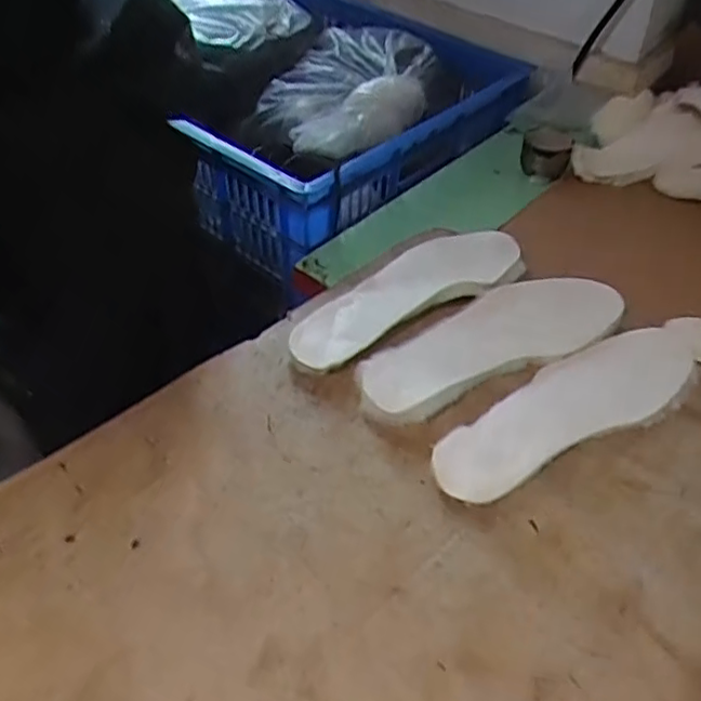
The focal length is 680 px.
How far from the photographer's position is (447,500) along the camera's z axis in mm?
539

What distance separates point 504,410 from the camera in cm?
59.4

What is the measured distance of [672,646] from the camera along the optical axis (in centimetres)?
46.1

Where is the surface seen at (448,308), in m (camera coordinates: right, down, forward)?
(0.096, -0.041, 0.673)

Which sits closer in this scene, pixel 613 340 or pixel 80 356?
pixel 613 340

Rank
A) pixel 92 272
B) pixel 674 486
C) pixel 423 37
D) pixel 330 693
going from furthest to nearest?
pixel 423 37
pixel 92 272
pixel 674 486
pixel 330 693

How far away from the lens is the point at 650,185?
2.775 ft

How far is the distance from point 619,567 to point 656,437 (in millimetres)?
130

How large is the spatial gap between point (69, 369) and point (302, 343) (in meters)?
0.42

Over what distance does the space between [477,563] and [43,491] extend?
0.34m

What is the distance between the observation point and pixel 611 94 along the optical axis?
37.50 inches

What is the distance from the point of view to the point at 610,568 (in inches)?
19.85

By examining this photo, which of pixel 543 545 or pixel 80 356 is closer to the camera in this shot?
pixel 543 545

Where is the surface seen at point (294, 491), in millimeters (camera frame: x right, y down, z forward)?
(-45, 113, 548)

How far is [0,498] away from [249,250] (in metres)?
0.45

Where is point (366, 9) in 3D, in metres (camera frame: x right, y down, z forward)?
(0.025, -0.539, 1.080)

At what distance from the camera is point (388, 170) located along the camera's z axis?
2.690 ft

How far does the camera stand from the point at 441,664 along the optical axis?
45.9 centimetres

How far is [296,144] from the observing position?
0.92 meters

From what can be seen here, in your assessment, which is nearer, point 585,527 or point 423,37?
point 585,527

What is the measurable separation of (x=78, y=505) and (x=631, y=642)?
419 mm

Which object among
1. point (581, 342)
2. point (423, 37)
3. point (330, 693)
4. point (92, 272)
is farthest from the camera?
point (423, 37)

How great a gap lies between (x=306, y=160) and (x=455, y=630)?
26.16 inches
